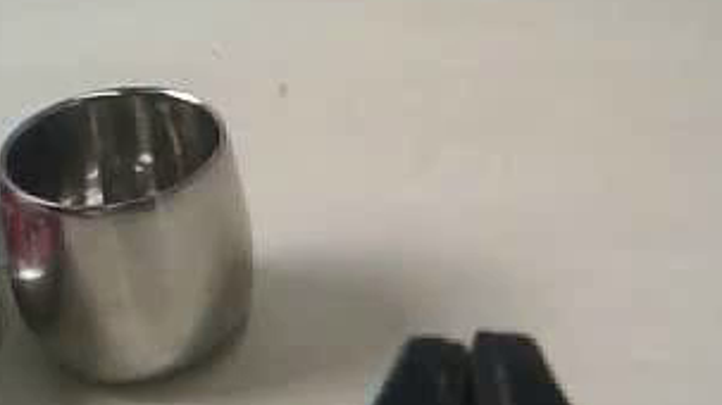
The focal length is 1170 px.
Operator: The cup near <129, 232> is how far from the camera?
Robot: 335 millimetres
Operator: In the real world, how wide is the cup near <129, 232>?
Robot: 71 millimetres
